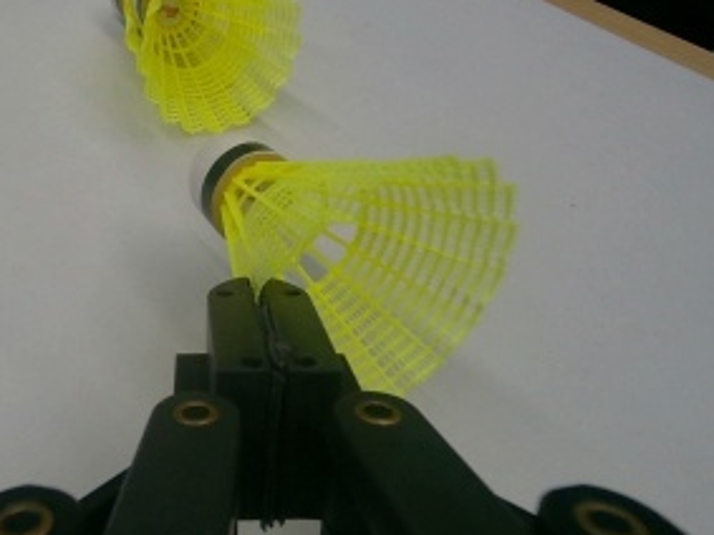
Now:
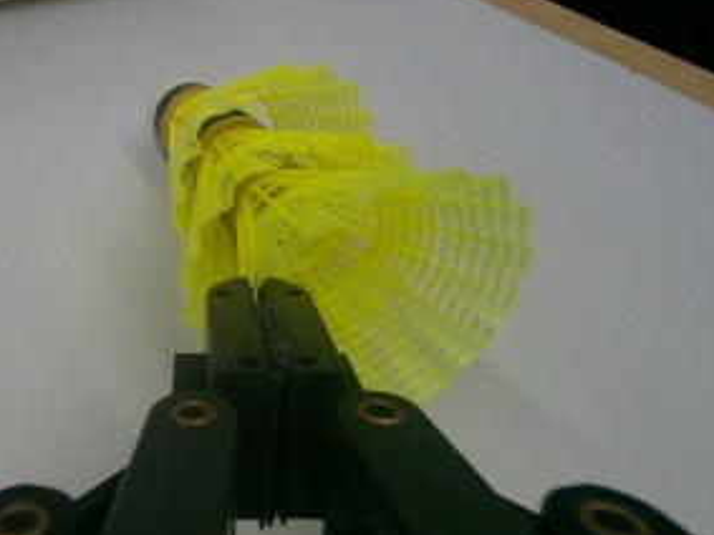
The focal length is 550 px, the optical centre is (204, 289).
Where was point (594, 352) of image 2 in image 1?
[427, 133]
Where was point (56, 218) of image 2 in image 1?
[49, 59]
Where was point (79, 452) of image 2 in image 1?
[80, 178]
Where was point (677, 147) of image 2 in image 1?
[511, 24]
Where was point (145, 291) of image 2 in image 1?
[117, 99]
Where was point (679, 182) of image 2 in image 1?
[507, 44]
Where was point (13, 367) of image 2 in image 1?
[30, 137]
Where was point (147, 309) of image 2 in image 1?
[120, 108]
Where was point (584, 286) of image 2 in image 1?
[427, 100]
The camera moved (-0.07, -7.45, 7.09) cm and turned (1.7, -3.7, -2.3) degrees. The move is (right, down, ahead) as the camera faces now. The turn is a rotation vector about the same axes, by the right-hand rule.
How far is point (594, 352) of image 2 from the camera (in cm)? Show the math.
Match in image 1: (427, 133)
Lens distortion: small
Without the rotation = (427, 133) rotated by (-1.7, 3.7, 2.3) degrees = (474, 156)
Shift in y = 156 − 352 = -196 px
Pixels from centre = 156 − 289 = -133 px
Depth = (focal length × move down − pixels from centre × move ahead) / shift = (550 × (-7.45) − (-133) × 7.09) / (-196) = (-4097.5 − (-942.97)) / (-196) = -3154.53 / (-196) = 16.1 cm
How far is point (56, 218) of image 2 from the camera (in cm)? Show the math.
Match in image 1: (49, 59)
Lens distortion: small
Without the rotation = (49, 59) rotated by (-1.7, 3.7, 2.3) degrees = (97, 76)
Shift in y = 76 − 218 = -142 px
Pixels from centre = 76 − 289 = -213 px
Depth = (focal length × move down − pixels from centre × move ahead) / shift = (550 × (-7.45) − (-213) × 7.09) / (-142) = (-4097.5 − (-1510.17)) / (-142) = -2587.33 / (-142) = 18.2 cm
